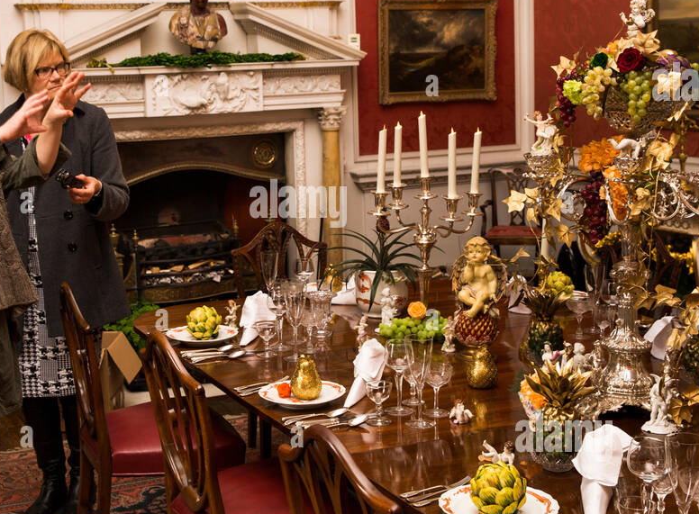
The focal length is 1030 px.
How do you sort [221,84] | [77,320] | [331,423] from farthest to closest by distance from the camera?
[221,84], [77,320], [331,423]

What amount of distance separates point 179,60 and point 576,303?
339 cm

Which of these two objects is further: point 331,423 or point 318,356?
point 318,356

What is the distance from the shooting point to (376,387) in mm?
2836

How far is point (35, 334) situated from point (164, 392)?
1059 mm

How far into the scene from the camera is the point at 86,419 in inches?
141

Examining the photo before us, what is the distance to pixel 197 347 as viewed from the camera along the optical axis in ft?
11.8

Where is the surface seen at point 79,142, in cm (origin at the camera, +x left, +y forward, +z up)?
(102, 386, 43)

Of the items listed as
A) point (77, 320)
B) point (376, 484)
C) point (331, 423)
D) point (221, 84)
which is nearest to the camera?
point (376, 484)

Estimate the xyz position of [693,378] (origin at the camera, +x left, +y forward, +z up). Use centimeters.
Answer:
(-97, 298, -34)

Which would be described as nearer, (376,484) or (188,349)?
(376,484)

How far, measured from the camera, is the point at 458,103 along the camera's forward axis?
7.47 m

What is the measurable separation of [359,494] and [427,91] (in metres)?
5.63

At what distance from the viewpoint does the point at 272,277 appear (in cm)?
375

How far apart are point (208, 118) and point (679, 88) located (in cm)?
441

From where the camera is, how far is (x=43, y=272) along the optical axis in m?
3.77

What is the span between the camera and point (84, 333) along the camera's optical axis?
10.6ft

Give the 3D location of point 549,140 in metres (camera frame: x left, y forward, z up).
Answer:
(-0.54, 2.83, 0.32)

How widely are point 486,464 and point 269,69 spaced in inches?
186

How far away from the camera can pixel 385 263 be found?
388 centimetres

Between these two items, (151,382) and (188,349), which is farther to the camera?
(188,349)

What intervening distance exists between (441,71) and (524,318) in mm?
3757

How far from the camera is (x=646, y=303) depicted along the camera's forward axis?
278cm
